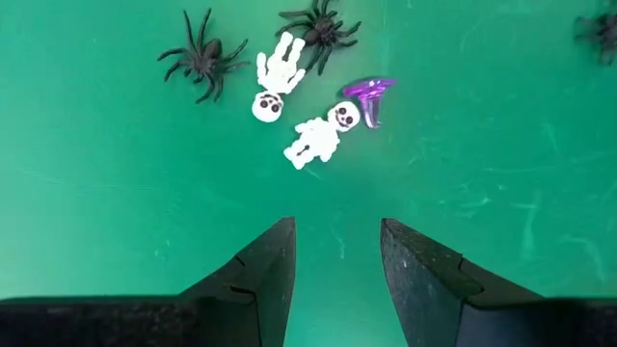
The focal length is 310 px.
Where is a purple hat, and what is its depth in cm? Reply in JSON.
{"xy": [369, 96], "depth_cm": 13.9}
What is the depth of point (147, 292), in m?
0.141
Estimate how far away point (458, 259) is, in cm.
7.4
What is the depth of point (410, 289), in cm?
8.2
